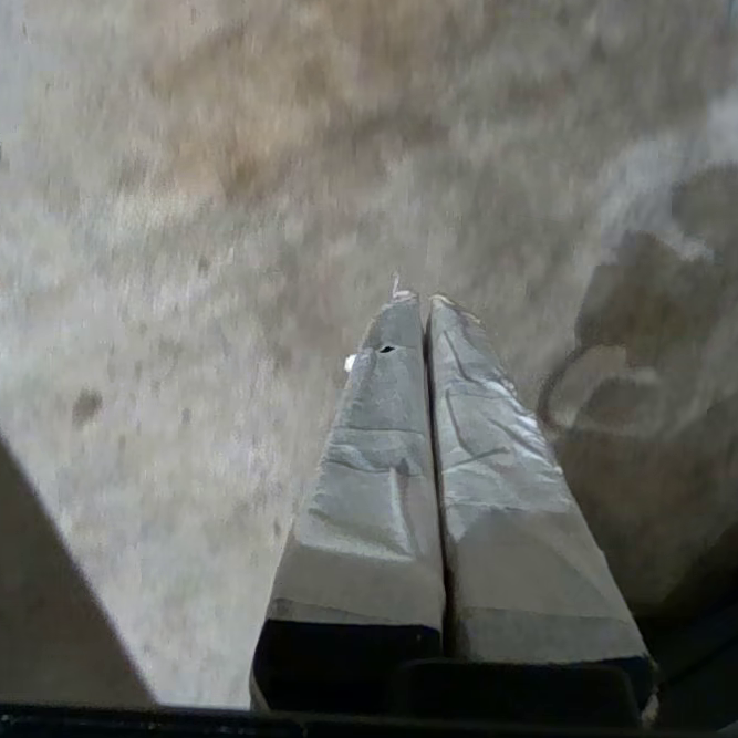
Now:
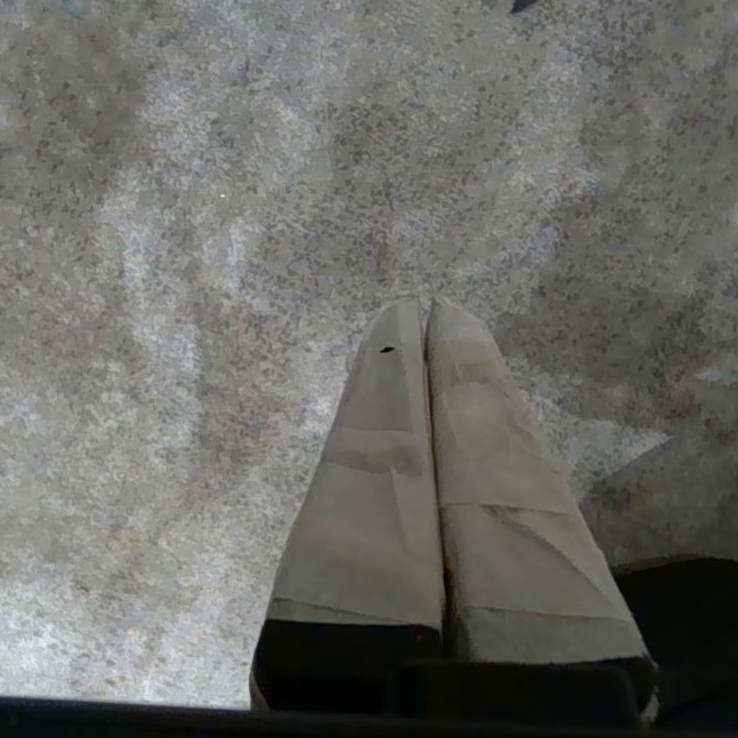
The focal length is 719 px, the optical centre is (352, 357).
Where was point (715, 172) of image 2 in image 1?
[731, 336]
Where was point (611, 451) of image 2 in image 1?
[648, 575]
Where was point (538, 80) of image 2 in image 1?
[592, 257]
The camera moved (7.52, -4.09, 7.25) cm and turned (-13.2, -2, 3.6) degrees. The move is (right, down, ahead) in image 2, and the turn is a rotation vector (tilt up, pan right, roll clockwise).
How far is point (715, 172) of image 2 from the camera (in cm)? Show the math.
Same point in image 1: (731, 336)
Lens distortion: small
Without the rotation = (731, 336) rotated by (13.2, 2, -3.6) degrees = (772, 137)
Shift in x = 772 - 715 = 57 px
Pixels from centre = 772 - 352 = 420 px
Depth = (focal length * move right - pixels from centre * move ahead) / shift = (719 * 7.52 - 420 * 7.25) / 57 = (5406.88 - 3045) / 57 = 2361.88 / 57 = 41.4 cm
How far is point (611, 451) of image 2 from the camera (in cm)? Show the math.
Same point in image 1: (648, 575)
Lens distortion: small
Without the rotation = (648, 575) rotated by (13.2, 2, -3.6) degrees = (673, 386)
Shift in y = 386 - 451 = -65 px
Pixels from centre = 386 - 357 = 29 px
Depth = (focal length * move down - pixels from centre * move ahead) / shift = (719 * (-4.09) - 29 * 7.25) / (-65) = (-2940.71 - 210.25) / (-65) = -3150.96 / (-65) = 48.5 cm
